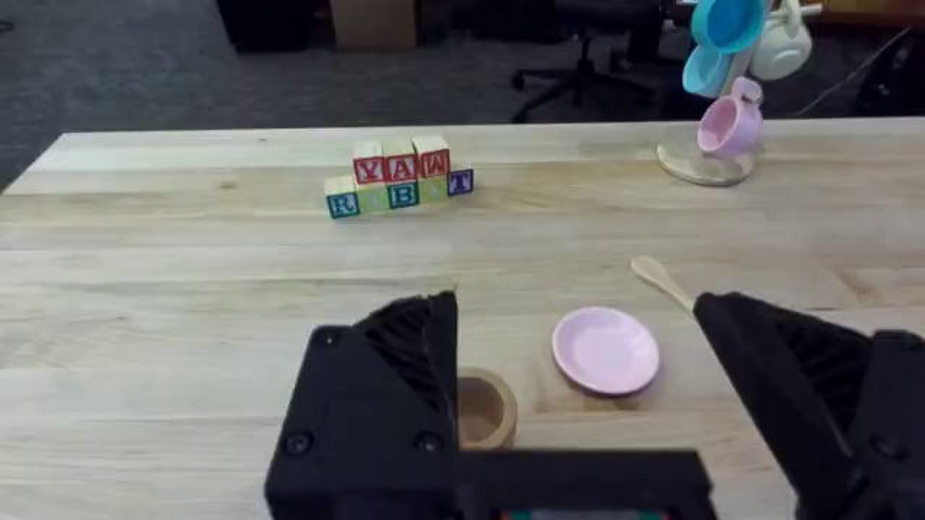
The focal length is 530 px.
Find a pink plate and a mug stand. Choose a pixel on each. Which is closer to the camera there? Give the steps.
Pink plate: pixel (604, 348), depth ~ 40.3 cm
Mug stand: pixel (708, 171), depth ~ 56.4 cm
Compare the depths: 40.3 < 56.4
Closer to the camera: pink plate
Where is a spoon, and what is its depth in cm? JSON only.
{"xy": [651, 272], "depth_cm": 46.4}
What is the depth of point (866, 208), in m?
0.53
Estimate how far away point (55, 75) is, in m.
2.86
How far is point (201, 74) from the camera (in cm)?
283.8
